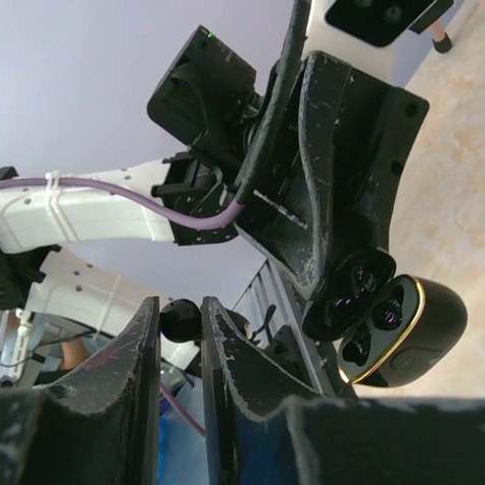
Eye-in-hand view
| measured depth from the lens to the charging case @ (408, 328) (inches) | 6 |
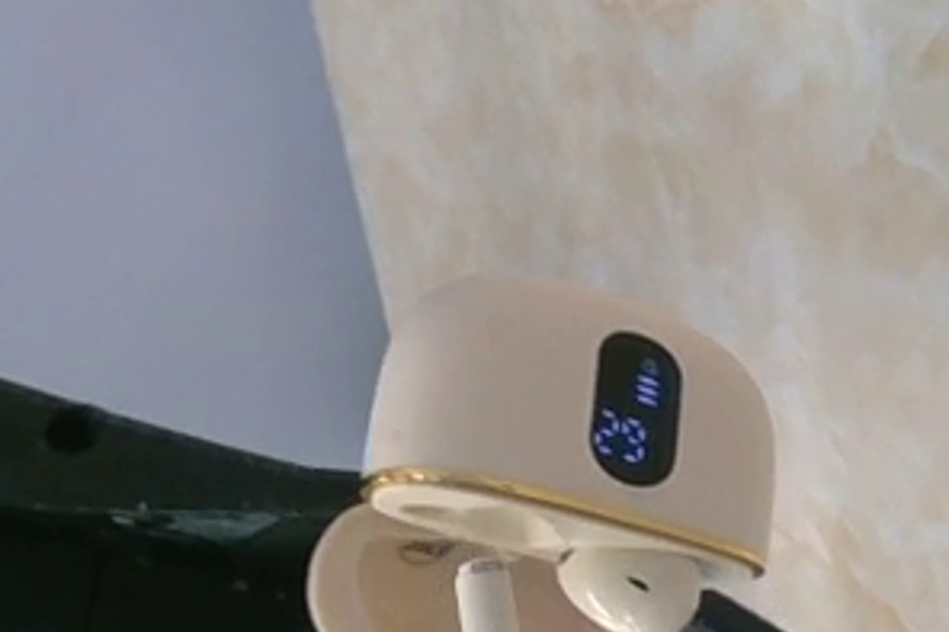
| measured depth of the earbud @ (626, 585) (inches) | 6 |
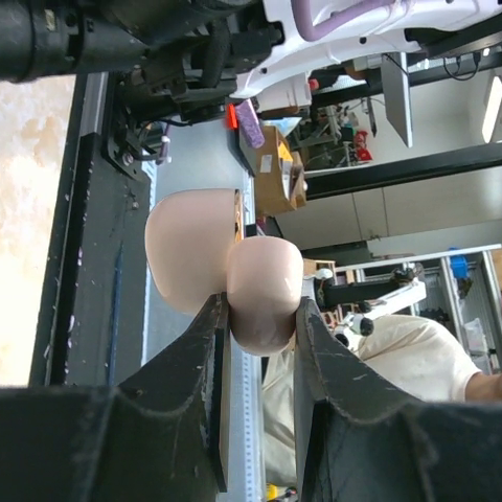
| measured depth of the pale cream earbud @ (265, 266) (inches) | 5 |
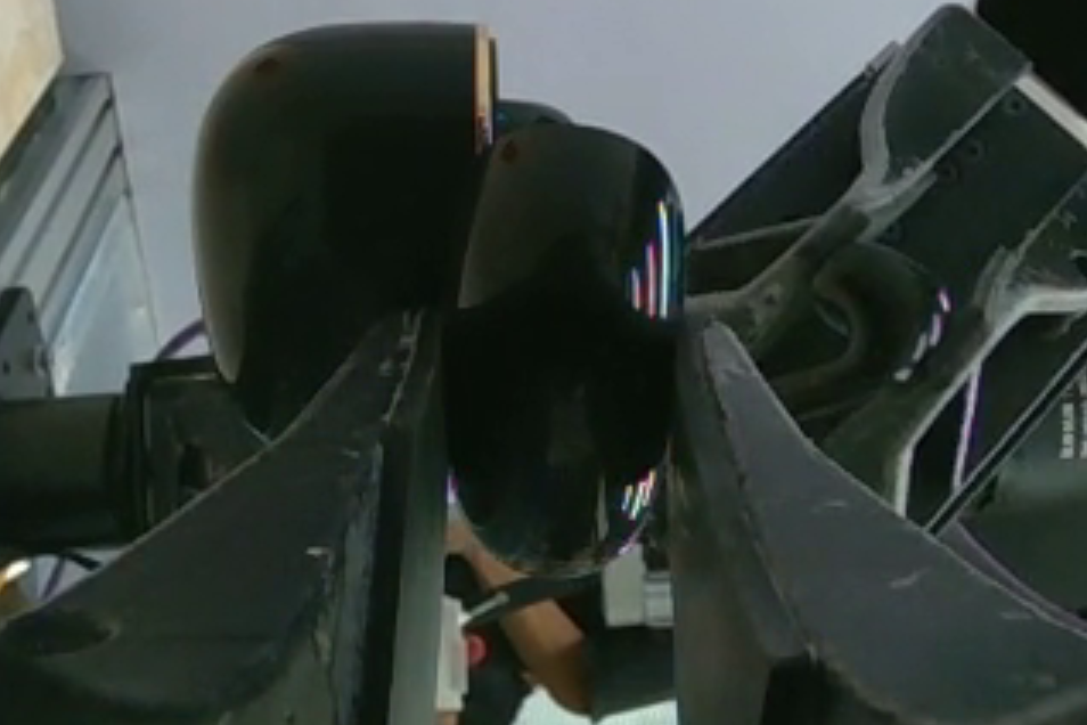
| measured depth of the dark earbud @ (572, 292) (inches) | 5 |
